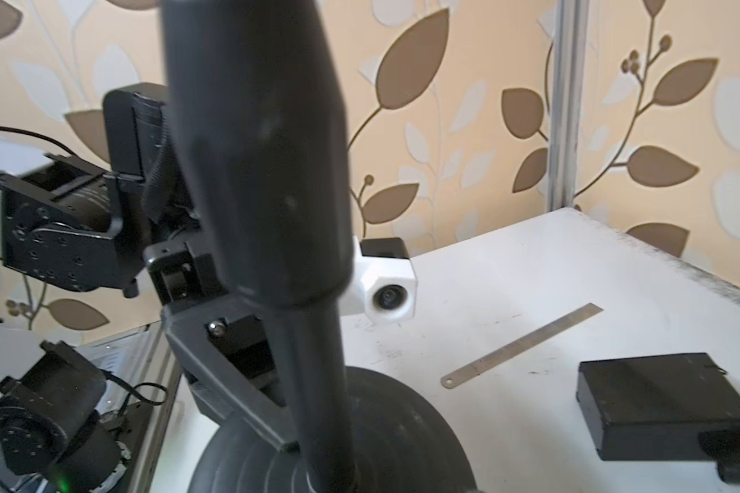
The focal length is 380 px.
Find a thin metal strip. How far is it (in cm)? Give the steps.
Pixel: (589, 311)
Endpoints: (442, 385), (597, 306)
Size in pixels = √((597 − 442)² + (385 − 306)²) = 174 px
Actual size ≈ 21.6 cm
Distance from the camera = focal length × actual size / size in pixels = 380 × 21.6 / 174 = 47.2 cm
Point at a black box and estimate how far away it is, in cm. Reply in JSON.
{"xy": [663, 406], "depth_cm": 29.7}
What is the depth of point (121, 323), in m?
0.688
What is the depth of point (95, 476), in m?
0.389
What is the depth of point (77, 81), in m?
0.513
